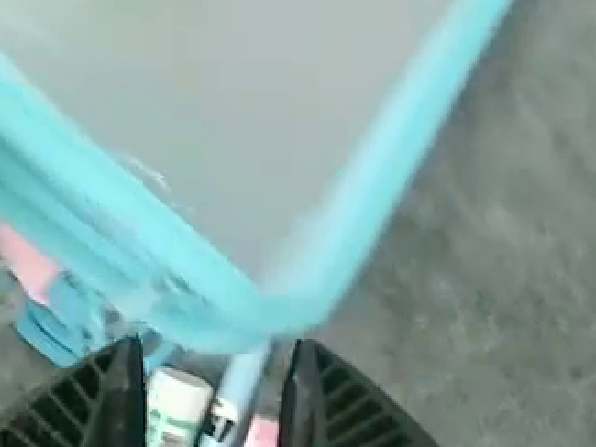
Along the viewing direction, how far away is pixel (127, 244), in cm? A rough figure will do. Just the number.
18
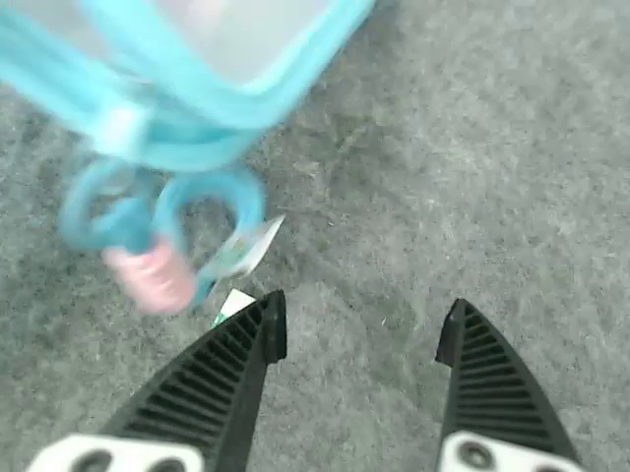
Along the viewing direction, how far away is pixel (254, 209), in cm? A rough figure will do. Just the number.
21
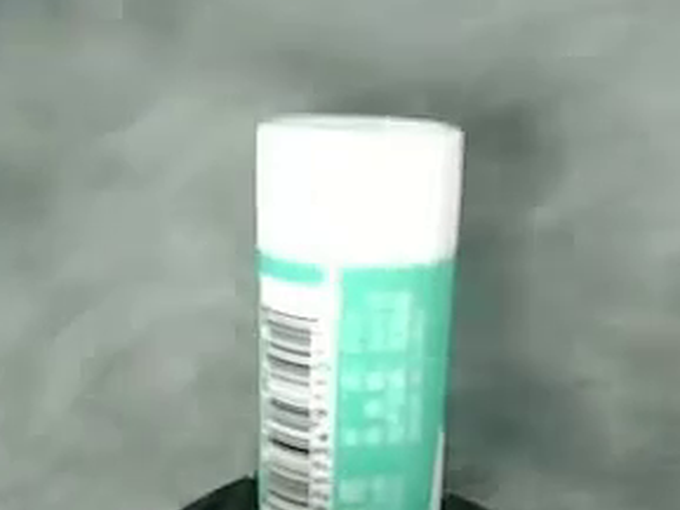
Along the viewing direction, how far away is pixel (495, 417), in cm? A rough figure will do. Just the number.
13
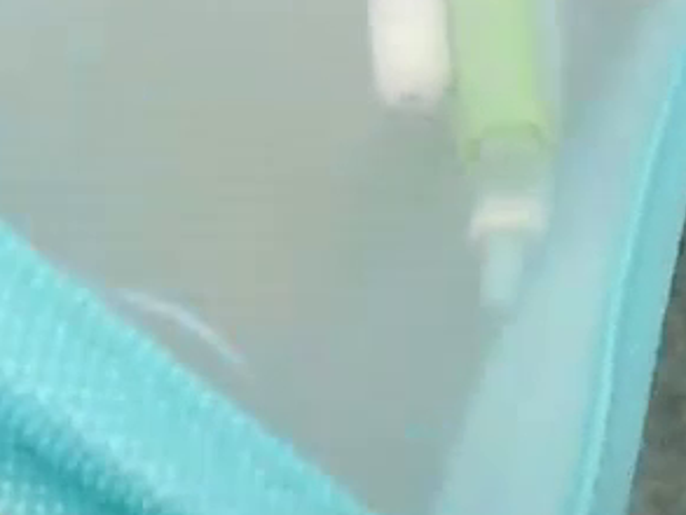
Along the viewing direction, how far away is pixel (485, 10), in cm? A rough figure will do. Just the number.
19
